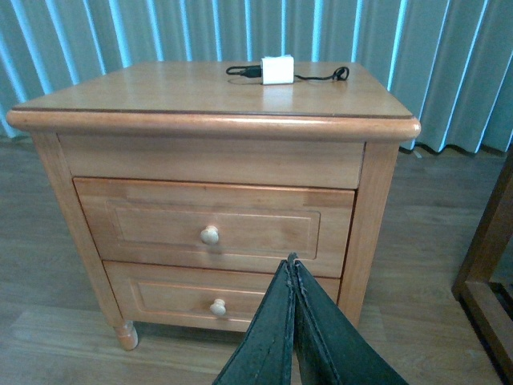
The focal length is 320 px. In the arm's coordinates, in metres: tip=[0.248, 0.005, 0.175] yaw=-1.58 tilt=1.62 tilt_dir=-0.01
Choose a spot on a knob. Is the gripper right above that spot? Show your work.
Knob: pixel (218, 309)
Going straight down, the gripper lands: below the picture
Gap right in the picture ≈ -0.083 m
Gap up in the picture ≈ 0.289 m
Picture right, in the arm's axes = (cos(yaw), sin(yaw)) = (cos(-1.58), sin(-1.58)) = (-0.009, -1.000)
Picture up, in the arm's axes = (-sin(yaw), cos(yaw)) = (1.000, -0.009)
Move = gap right * picture right + gap up * picture up = -0.083 * (-0.009, -1.000) + 0.289 * (1.000, -0.009) = (0.290, 0.080) m
Goal = tip + move = (0.248, 0.005) + (0.290, 0.080) = (0.538, 0.085) m
Length of the move = sqrt(0.290^2 + 0.080^2) = 0.301 m
Lined up (within 0.02 m)? 0.301 >= 0.02, so no
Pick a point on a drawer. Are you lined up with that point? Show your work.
Drawer: pixel (143, 220)
Going straight down, the gripper lands: below the picture
Gap right in the picture ≈ -0.177 m
Gap up in the picture ≈ 0.303 m
Picture right, in the arm's axes = (cos(yaw), sin(yaw)) = (cos(-1.58), sin(-1.58)) = (-0.009, -1.000)
Picture up, in the arm's axes = (-sin(yaw), cos(yaw)) = (1.000, -0.009)
Move = gap right * picture right + gap up * picture up = -0.177 * (-0.009, -1.000) + 0.303 * (1.000, -0.009) = (0.305, 0.174) m
Goal = tip + move = (0.248, 0.005) + (0.305, 0.174) = (0.553, 0.179) m
Length of the move = sqrt(0.305^2 + 0.174^2) = 0.351 m
Lined up (within 0.02 m)? 0.351 >= 0.02, so no
